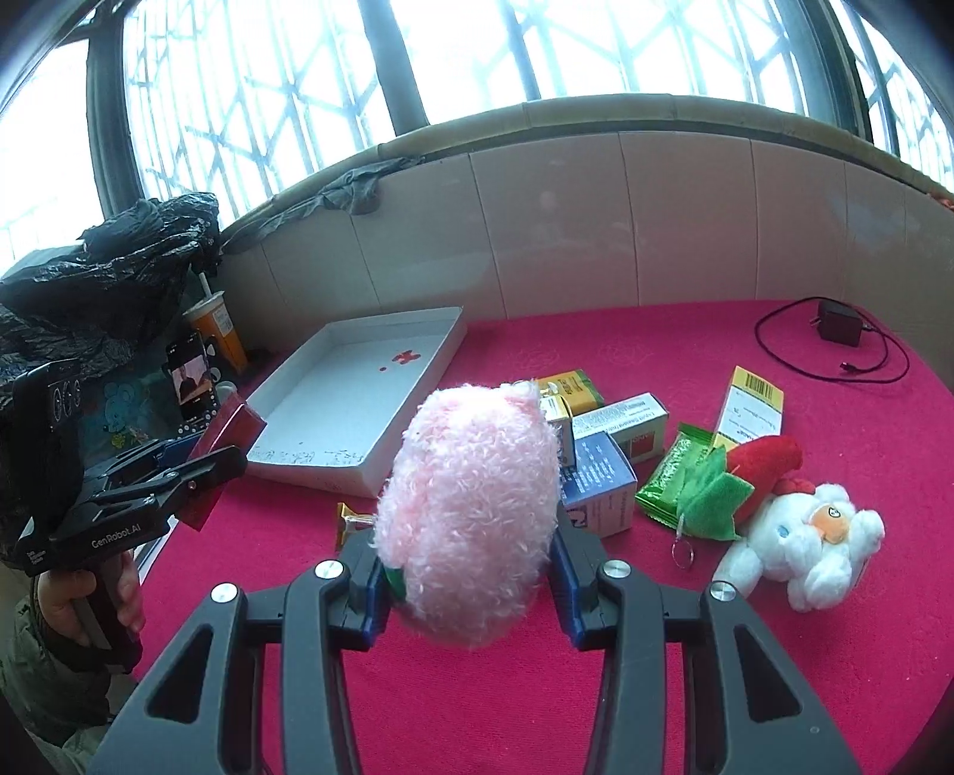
**Question:** The fluffy pink plush toy at column 465, row 523: how wide?
A: 1.0 inches B: 1.7 inches C: 2.7 inches D: 0.6 inches
**Answer:** B

**Question:** Find the distance between the fluffy pink plush toy at column 465, row 523 and the camera.
A: 5.9 inches B: 3.0 inches C: 11.8 inches
**Answer:** B

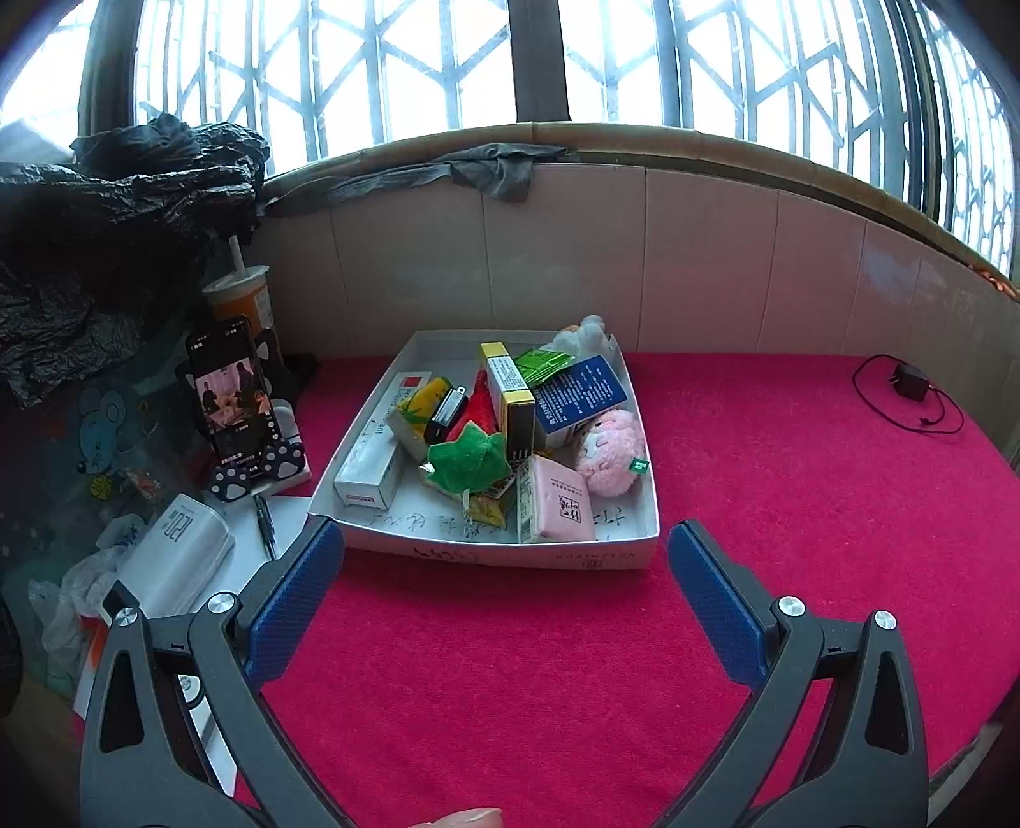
**Question:** The pink plush at column 611, row 441: how wide?
A: 2.2 inches B: 18.7 inches C: 4.4 inches D: 9.1 inches
**Answer:** A

**Question:** Find the distance between the pink plush at column 611, row 441 and the camera.
A: 6.6 inches B: 35.7 inches C: 11.6 inches D: 20.3 inches
**Answer:** C

